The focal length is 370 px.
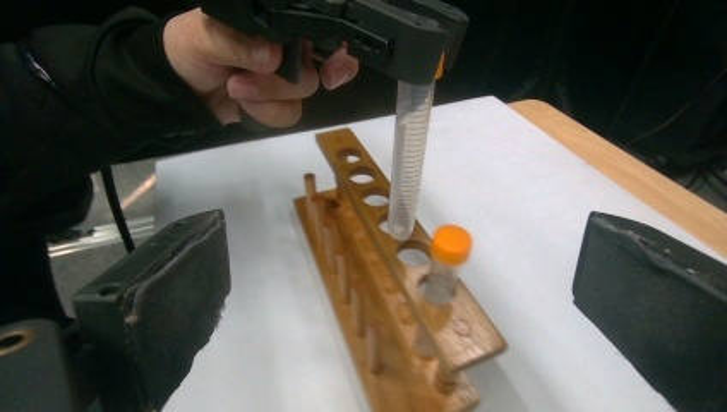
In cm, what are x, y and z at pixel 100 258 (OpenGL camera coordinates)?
(-85.3, -17.2, -120.3)

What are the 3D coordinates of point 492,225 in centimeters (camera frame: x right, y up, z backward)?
(13.3, -2.1, -38.1)

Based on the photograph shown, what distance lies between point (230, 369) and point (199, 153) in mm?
306

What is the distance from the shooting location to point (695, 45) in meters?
1.10

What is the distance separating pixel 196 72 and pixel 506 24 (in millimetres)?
1415

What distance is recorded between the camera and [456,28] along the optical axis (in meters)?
0.16

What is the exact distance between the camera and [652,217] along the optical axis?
387 mm

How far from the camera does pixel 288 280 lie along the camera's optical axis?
332mm

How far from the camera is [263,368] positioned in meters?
0.27

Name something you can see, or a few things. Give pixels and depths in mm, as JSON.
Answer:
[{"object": "wooden rack", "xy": [384, 290], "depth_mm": 300}, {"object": "orange-capped tube", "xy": [408, 158], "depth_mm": 195}]

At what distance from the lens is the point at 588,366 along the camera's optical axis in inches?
10.68

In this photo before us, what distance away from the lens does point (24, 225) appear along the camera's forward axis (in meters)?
0.33

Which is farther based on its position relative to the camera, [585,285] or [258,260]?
[258,260]

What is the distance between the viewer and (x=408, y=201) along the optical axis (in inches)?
8.49

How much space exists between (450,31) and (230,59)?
4.43 inches

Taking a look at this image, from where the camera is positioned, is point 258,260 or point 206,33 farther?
point 258,260

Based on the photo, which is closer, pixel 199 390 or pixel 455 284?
pixel 455 284

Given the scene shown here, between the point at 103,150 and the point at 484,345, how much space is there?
0.995 ft
